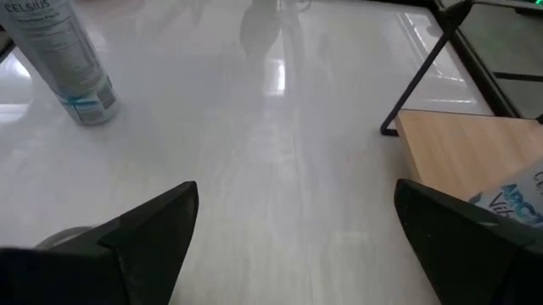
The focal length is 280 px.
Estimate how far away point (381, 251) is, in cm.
28.9
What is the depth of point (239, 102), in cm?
38.5
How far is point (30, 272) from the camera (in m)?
0.040
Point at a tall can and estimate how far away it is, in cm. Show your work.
Position in the image: (64, 59)
Opposite edges: (37, 72), (87, 36)
Apparent size = √((87 − 37)² + (72 − 36)²) = 62 px
True size ≈ 6.0 cm
Depth = focal length × true size ÷ apparent size = 280 × 6.0 ÷ 62 = 27.1 cm
